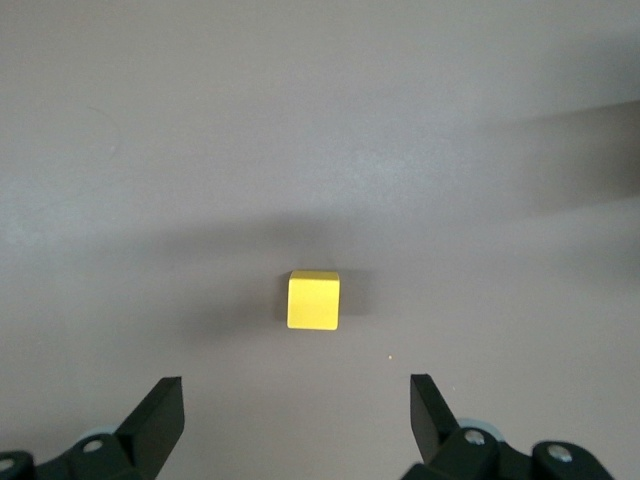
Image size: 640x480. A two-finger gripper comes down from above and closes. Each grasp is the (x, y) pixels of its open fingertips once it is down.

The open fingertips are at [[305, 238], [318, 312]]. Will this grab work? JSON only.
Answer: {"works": false, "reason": "finger_hits_object"}

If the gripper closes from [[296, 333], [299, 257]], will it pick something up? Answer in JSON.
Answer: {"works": true}

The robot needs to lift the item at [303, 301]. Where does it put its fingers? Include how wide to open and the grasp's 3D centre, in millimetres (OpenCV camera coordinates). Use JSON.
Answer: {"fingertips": [[280, 295], [347, 296]], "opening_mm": 70, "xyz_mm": [-9, 57, 405]}

